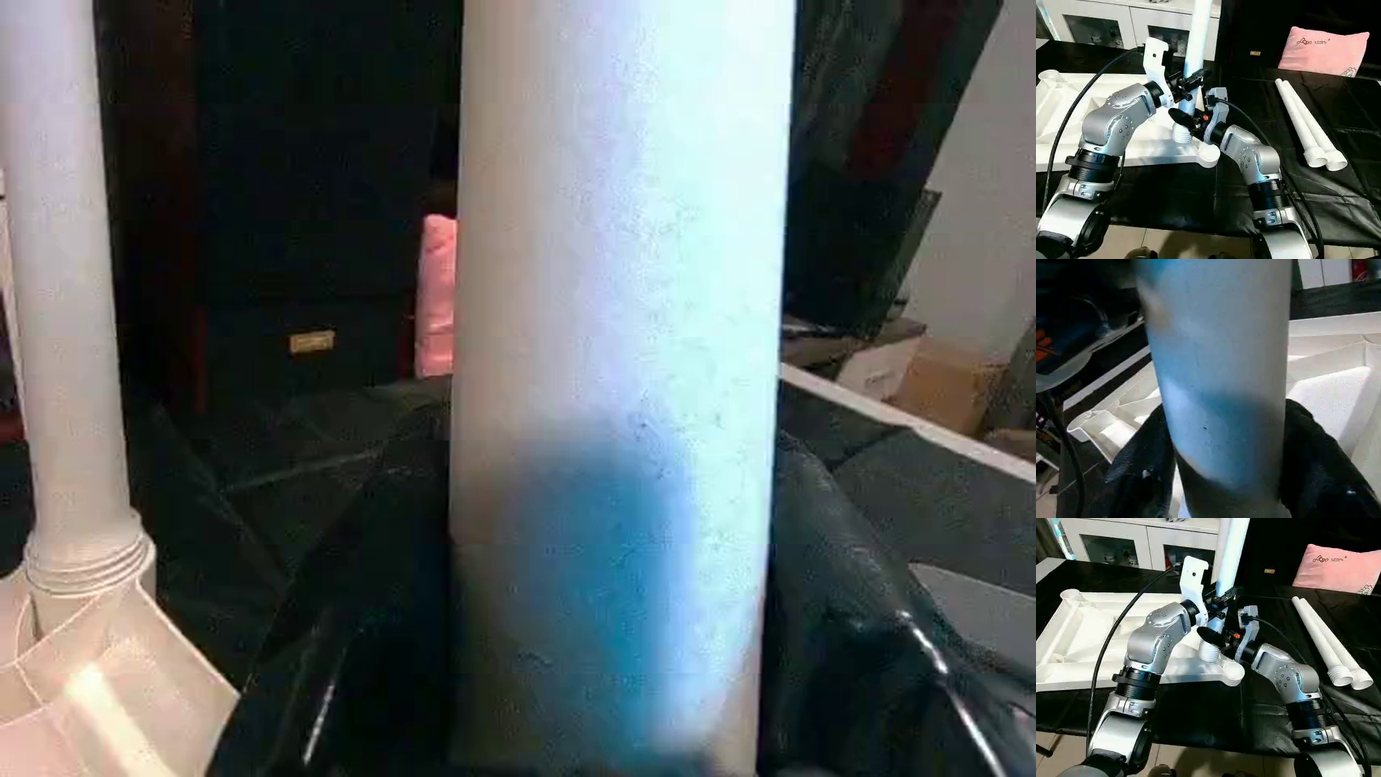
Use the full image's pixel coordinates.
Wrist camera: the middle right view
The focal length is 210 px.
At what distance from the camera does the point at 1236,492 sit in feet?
0.248

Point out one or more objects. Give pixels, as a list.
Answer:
- white leg [1219, 383]
